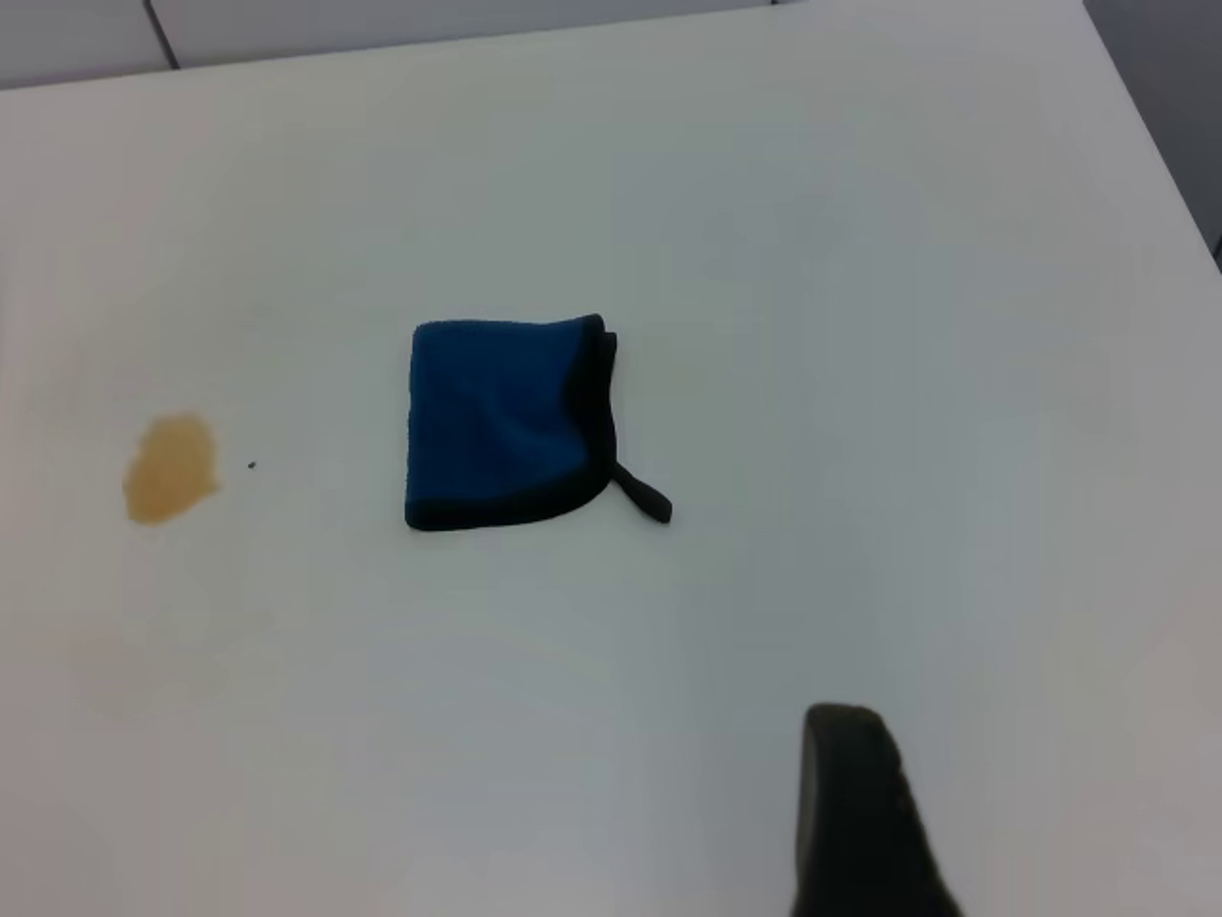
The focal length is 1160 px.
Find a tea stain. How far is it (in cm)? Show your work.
Location: (172, 472)
Edges: (126, 475), (215, 462)
Size in the image = sqrt((215 - 126)**2 + (475 - 462)**2) = 90 px
True size ~ 4.6 cm
Distance = focal length * true size / size in the image = 1160 * 4.6 / 90 = 59.3 cm
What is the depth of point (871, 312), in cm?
63.1
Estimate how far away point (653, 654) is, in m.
0.525
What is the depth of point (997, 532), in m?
0.548
